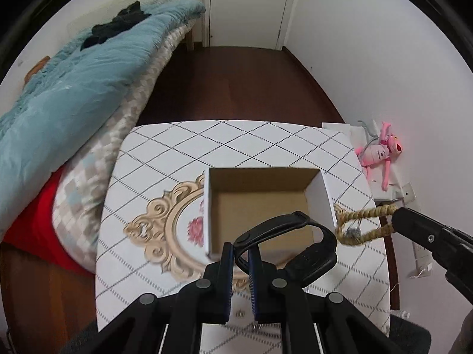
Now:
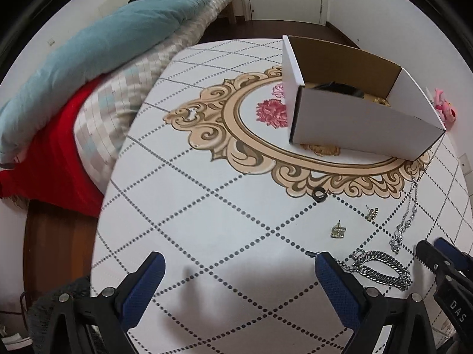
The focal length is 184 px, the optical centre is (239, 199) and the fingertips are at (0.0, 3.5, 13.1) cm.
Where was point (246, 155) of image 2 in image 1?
[182, 269]
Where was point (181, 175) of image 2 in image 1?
[145, 282]
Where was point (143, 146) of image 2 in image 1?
[115, 255]
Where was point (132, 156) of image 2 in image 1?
[108, 262]
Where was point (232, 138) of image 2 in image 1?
[172, 256]
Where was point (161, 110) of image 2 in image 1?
[120, 220]
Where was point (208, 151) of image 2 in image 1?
[159, 265]
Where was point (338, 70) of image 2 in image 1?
[257, 182]
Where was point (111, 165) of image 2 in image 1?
[90, 256]
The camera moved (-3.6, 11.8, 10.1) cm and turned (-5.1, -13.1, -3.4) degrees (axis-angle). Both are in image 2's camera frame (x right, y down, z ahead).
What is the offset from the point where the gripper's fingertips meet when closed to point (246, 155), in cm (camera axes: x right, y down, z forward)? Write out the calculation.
Match in image 1: (182, 269)
Lens distortion: too large to triangulate
Estimated depth ≈ 16.8 cm
Right of the camera ≈ 0.7 cm
Down from the camera ≈ -4.2 cm
Offset = (right, down, depth) − fingertips = (0.7, -4.2, 16.8) − (0.0, 3.5, 13.1) = (0.7, -7.7, 3.7) cm
Is that point where the fingertips would close? no
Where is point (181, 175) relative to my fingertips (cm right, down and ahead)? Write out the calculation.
Match in image 1: (145, 282)
Lens distortion: too large to triangulate
Estimated depth ≈ 16.8 cm
Right of the camera ≈ -5.4 cm
Down from the camera ≈ -2.3 cm
Offset = (right, down, depth) − fingertips = (-5.4, -2.3, 16.8) − (0.0, 3.5, 13.1) = (-5.4, -5.8, 3.7) cm
Is that point where the fingertips would close? no
